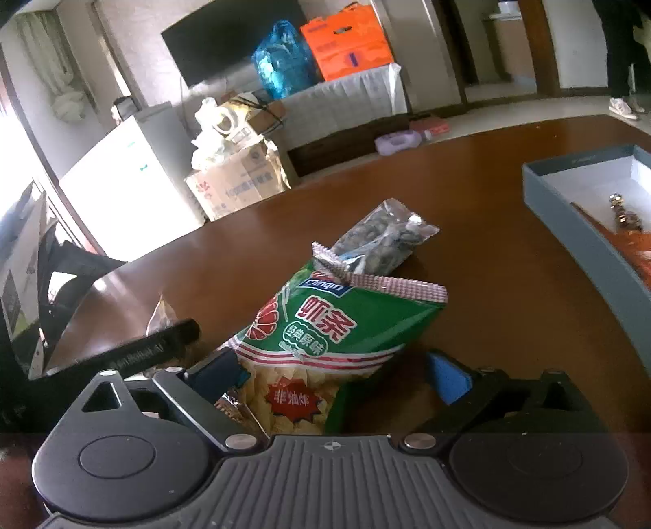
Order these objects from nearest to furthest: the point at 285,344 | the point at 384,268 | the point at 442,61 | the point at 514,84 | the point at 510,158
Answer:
the point at 285,344 < the point at 384,268 < the point at 510,158 < the point at 442,61 < the point at 514,84

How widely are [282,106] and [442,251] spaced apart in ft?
5.179

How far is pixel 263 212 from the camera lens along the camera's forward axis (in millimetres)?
424

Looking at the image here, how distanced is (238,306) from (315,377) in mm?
179

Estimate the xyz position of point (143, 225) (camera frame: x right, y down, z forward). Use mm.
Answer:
(-1287, -366, 1777)

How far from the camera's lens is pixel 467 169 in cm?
31.8

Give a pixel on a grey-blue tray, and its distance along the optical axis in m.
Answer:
[586,232], 0.142 m

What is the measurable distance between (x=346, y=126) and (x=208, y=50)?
1.169 m

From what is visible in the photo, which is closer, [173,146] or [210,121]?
[210,121]

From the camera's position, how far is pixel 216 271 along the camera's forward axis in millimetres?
349

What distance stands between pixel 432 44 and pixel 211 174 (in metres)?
1.748

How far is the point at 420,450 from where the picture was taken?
0.174 ft

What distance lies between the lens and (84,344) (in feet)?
1.188

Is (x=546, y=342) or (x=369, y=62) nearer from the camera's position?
(x=546, y=342)

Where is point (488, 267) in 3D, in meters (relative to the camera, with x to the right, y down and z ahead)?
(0.118, -0.008, 0.205)

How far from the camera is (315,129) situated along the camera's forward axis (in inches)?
65.60

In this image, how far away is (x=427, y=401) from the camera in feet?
0.491

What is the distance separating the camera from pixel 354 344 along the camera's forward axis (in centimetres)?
12.6
